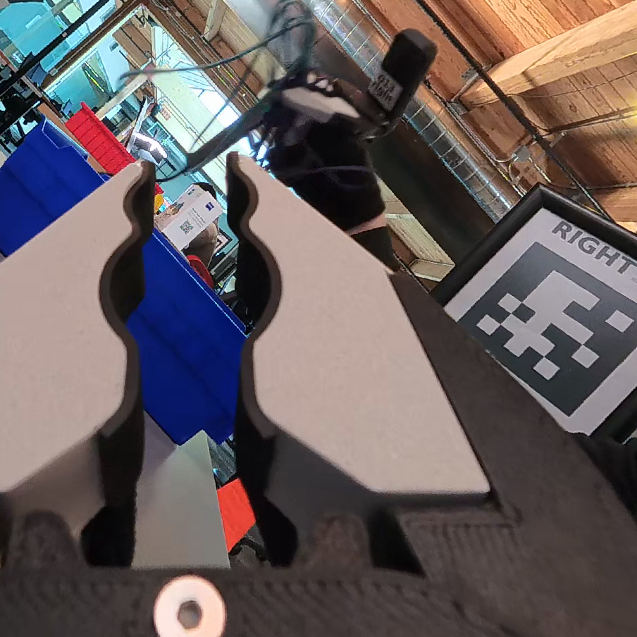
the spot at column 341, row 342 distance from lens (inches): 3.4
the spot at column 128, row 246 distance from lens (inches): 3.7
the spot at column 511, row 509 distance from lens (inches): 2.8
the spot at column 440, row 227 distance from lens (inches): 194.9
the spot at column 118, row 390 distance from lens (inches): 2.9
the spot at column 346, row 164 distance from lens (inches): 22.7
